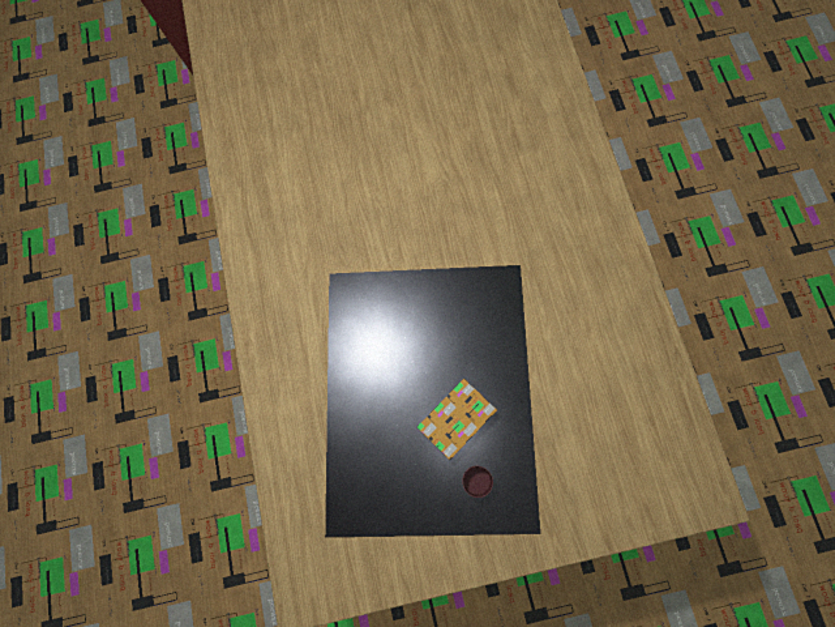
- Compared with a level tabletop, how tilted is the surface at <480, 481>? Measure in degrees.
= 1
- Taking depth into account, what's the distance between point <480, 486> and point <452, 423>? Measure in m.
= 0.14
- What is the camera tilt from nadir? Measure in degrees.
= 15
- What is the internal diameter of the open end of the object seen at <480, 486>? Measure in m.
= 0.06
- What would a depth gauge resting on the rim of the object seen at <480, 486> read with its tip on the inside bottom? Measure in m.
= 0.05
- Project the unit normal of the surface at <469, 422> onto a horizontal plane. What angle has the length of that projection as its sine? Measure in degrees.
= 0
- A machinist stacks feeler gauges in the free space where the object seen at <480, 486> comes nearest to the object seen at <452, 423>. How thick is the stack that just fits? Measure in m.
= 0.04
